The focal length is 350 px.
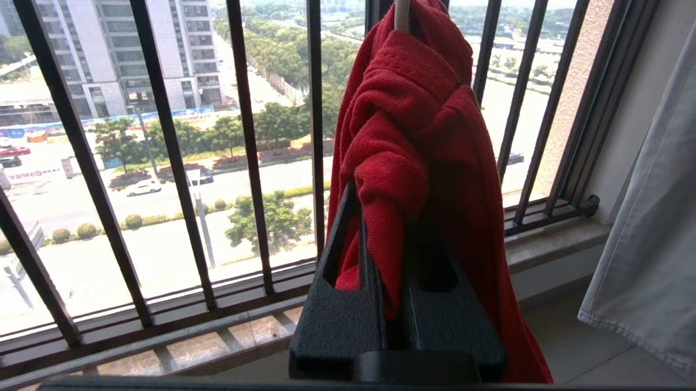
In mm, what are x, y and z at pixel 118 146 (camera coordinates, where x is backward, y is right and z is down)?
(-567, -373, -89)

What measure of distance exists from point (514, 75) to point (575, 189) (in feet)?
1.809

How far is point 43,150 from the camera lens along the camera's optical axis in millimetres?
524

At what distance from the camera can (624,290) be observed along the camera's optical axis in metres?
0.618

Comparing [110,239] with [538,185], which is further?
[538,185]

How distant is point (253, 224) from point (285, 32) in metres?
0.380

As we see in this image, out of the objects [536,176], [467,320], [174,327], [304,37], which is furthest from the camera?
[536,176]

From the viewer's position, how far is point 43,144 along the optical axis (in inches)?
20.48

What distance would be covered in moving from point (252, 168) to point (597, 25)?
3.060 ft

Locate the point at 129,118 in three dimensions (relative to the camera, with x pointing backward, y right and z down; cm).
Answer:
(-55.1, -34.5, -13.0)

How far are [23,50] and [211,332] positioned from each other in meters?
0.591

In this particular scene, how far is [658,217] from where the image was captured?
0.554 metres

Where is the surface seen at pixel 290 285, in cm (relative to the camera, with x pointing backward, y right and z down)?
(-83.0, -13.7, 20.0)

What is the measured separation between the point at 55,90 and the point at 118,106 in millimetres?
75

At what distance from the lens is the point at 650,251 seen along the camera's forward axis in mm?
576

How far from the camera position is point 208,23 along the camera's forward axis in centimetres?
53.3

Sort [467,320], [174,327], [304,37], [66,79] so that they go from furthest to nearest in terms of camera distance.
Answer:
1. [174,327]
2. [304,37]
3. [66,79]
4. [467,320]

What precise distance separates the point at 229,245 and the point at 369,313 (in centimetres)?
73.5

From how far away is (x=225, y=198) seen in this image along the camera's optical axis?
2.275ft

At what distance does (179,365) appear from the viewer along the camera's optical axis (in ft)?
2.305

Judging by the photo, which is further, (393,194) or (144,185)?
(144,185)

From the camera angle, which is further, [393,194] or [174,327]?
[174,327]

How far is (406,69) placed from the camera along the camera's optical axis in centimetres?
9.3
